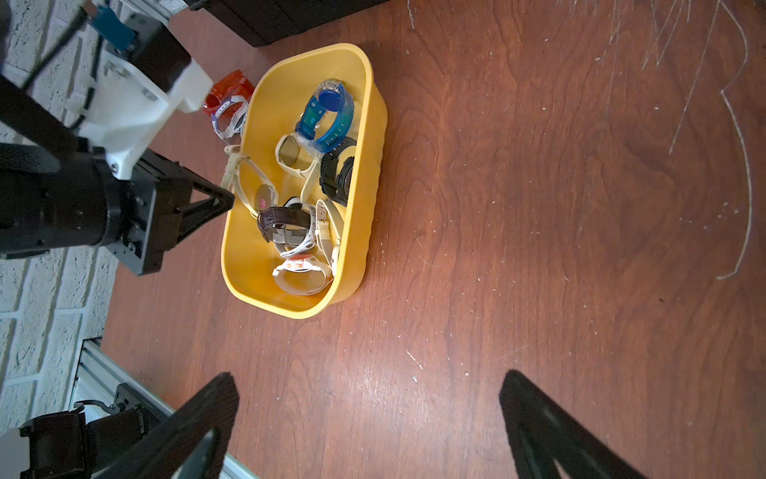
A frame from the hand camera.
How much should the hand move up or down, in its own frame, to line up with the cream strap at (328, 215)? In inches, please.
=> Down by 1.2 inches
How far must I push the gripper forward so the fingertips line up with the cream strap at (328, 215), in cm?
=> 22.6 centimetres
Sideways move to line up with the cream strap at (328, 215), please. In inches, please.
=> Left by 2.1 inches
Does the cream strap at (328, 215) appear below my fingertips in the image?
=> No
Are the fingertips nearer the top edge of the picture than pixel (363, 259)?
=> No
